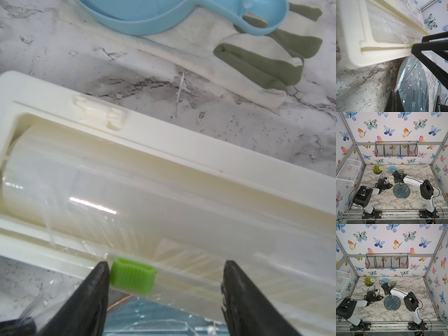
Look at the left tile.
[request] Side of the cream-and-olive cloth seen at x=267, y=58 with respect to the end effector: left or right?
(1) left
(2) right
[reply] 2
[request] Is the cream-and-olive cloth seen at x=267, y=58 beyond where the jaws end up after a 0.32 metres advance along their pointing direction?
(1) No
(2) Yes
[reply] 1
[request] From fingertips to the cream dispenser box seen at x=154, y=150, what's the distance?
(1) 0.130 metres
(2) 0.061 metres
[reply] 2
